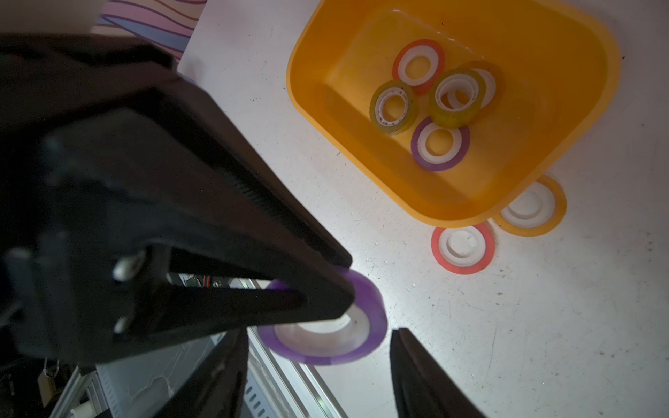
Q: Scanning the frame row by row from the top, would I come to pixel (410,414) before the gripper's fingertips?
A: No.
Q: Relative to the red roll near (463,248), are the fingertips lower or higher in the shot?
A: Lower.
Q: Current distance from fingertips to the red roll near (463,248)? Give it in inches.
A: Approximately 7.8 inches.
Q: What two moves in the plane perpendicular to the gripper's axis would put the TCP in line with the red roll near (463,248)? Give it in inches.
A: Right 5.4 inches; down 2.0 inches.
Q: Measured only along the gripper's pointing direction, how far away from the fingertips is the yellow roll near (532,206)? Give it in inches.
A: Approximately 5.1 inches.
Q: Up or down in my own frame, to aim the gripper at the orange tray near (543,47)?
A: Up.
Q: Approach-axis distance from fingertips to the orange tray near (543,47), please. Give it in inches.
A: Approximately 6.1 inches.
